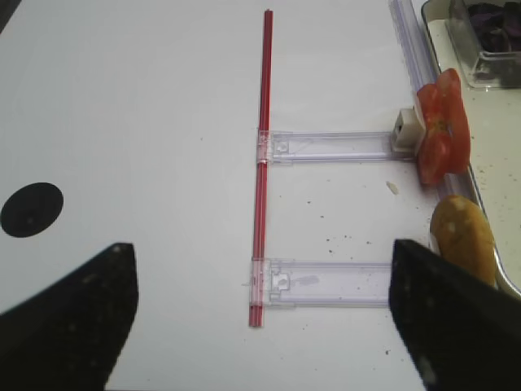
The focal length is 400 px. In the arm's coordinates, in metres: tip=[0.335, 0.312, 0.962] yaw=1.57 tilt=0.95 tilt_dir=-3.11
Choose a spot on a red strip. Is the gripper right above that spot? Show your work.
Red strip: at (259, 226)
Going straight down, the gripper lands at: (272, 367)
Error right in the image ≈ -0.009 m
Error up in the image ≈ 0.115 m
Image right, in the arm's axes = (cos(yaw), sin(yaw)) = (cos(1.57), sin(1.57)) = (0.001, 1.000)
Image up, in the arm's axes = (-sin(yaw), cos(yaw)) = (-1.000, 0.001)
Move = error right × image right + error up × image up = -0.009 × (0.001, 1.000) + 0.115 × (-1.000, 0.001) = (-0.115, -0.009) m
Target = tip + move = (0.335, 0.312) + (-0.115, -0.009) = (0.220, 0.303) m
Length of the move = √((-0.115)² + (-0.009)²) = 0.115 m
Lined up (within 0.02 m)? 0.115 ≥ 0.02, so no
